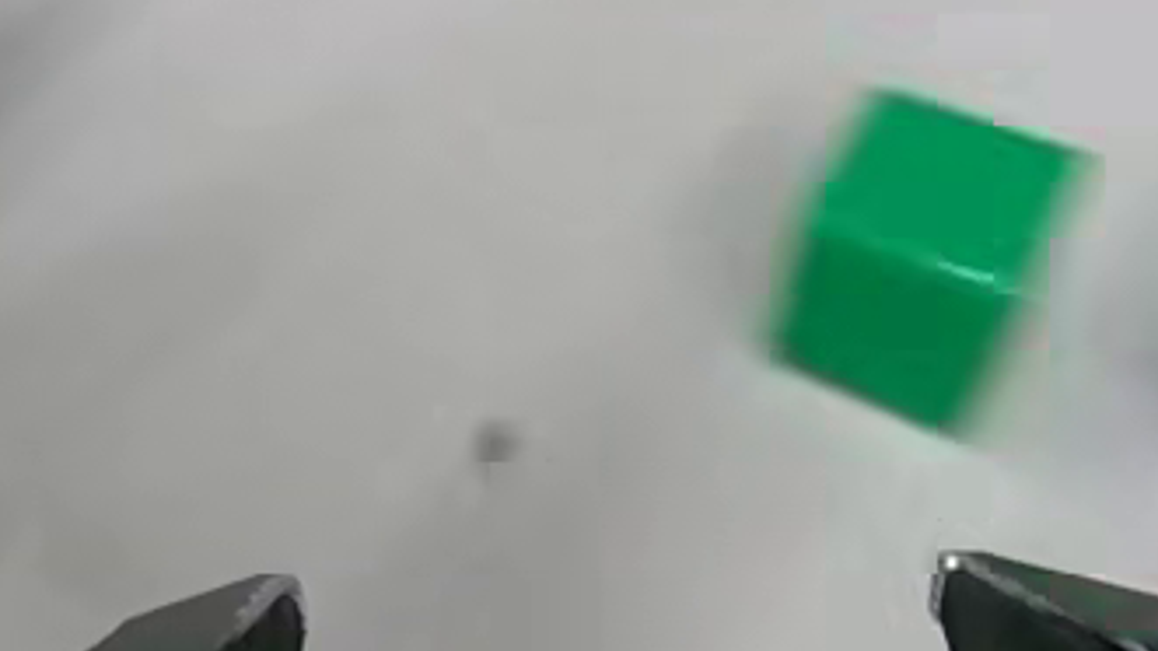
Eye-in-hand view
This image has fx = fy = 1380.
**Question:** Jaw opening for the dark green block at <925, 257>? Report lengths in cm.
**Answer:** 3 cm

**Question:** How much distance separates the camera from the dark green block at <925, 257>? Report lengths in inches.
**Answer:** 6 in

